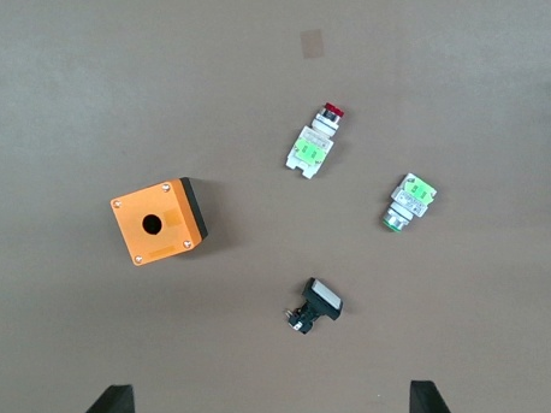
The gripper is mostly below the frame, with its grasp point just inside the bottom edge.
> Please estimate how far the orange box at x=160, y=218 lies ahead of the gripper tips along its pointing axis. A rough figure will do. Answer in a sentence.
To be level with the orange box, the gripper must still advance 330 millimeters.
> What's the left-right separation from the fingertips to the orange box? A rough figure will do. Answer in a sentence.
The side offset from the fingertips to the orange box works out to 142 millimeters to the left.
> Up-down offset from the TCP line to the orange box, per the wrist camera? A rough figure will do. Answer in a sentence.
According to the wrist camera, the orange box sits relative to the claw's center line at 32 millimeters up.
